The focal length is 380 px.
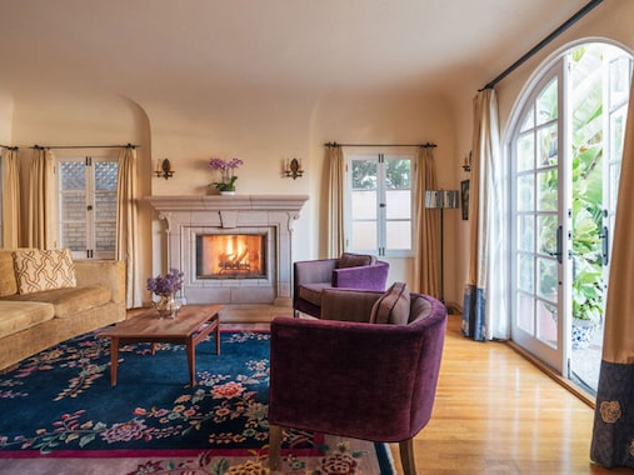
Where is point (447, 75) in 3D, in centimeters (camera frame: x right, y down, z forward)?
(145, -180, 421)

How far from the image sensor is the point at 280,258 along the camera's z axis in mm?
5196

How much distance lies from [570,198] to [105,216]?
550 cm

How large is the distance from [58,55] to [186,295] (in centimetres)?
303

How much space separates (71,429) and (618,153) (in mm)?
4657

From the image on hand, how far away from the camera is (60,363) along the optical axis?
324 centimetres

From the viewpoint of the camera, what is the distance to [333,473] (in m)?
1.84

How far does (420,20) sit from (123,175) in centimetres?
418

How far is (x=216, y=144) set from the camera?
5189 millimetres

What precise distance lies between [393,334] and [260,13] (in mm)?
2587

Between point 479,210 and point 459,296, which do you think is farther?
point 459,296

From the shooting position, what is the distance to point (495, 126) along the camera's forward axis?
3.69 metres

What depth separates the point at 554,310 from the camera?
2.98 m

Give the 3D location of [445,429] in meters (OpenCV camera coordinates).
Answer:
(0.76, 1.12, 2.21)

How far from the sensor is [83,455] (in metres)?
1.99

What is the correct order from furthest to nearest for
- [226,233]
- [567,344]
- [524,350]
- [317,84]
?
[226,233]
[317,84]
[524,350]
[567,344]

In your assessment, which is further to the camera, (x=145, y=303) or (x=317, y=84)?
(x=145, y=303)

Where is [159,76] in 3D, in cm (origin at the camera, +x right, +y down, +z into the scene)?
(-172, -176, 423)

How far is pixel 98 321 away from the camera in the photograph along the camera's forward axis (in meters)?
3.99

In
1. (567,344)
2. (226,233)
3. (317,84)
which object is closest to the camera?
(567,344)

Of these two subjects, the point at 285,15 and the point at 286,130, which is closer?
the point at 285,15

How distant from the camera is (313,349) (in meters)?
1.69

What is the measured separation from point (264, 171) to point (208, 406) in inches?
132
